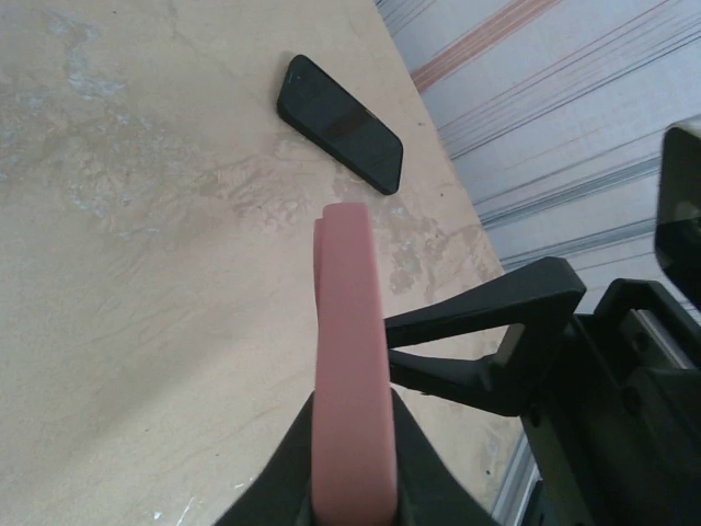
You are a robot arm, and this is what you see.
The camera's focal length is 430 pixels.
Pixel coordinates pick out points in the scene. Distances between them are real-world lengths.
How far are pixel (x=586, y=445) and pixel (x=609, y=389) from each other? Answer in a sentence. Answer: The segment joining pixel (x=586, y=445) and pixel (x=609, y=389) has a length of 22 mm.
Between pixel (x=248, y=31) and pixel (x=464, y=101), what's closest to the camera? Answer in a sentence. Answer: Between pixel (x=248, y=31) and pixel (x=464, y=101), the lens is nearest to pixel (x=248, y=31).
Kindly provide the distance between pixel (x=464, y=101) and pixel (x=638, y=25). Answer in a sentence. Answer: In the real scene, pixel (x=464, y=101) and pixel (x=638, y=25) are separated by 198 mm, point to point.
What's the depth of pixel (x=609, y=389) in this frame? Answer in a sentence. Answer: From the viewpoint of this photo, pixel (x=609, y=389) is 127 mm away.
